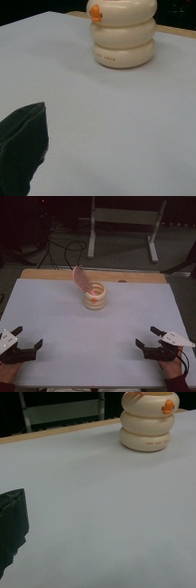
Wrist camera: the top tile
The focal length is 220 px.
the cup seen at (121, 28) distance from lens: 29.6 centimeters
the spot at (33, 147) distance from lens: 7.9 centimeters
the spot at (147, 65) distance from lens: 33.6 centimeters
